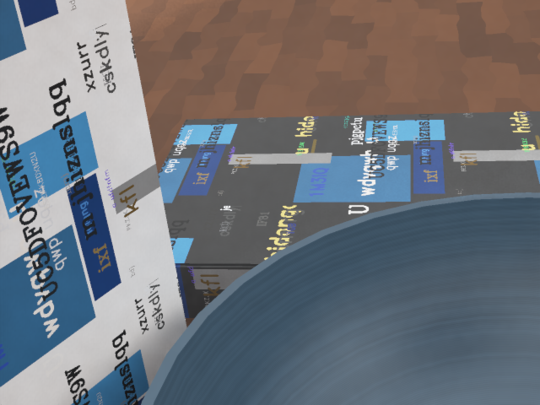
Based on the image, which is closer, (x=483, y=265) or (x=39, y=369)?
(x=39, y=369)

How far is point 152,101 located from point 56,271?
32.6cm

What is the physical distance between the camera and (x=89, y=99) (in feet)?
0.624

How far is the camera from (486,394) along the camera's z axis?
26.4 centimetres

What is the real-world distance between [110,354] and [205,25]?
1.431 feet

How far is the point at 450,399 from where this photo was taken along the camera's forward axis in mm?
264

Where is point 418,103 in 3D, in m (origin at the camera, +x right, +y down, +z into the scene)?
(0.084, -0.056, 0.476)

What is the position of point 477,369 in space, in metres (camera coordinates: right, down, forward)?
(0.066, 0.053, 0.267)

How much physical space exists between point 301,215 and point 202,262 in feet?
0.155

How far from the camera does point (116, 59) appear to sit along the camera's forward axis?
194 millimetres

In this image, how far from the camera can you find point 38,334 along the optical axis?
197 mm

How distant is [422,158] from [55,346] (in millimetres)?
212

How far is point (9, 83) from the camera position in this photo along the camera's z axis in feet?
0.566

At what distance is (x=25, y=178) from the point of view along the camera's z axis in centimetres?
18.2

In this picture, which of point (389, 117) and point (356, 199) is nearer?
point (356, 199)

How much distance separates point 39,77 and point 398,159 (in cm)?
22.0

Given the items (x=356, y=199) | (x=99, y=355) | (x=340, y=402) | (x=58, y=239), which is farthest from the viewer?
(x=356, y=199)

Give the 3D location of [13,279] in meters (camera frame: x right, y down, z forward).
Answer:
(-0.057, 0.017, 0.187)

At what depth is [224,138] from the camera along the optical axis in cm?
40.4

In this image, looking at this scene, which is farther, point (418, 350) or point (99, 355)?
point (418, 350)

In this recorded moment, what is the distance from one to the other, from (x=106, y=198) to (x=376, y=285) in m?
0.100

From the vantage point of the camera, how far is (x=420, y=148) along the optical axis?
0.377 meters

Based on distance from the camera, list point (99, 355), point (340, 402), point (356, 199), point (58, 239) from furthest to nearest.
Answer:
point (356, 199), point (340, 402), point (99, 355), point (58, 239)
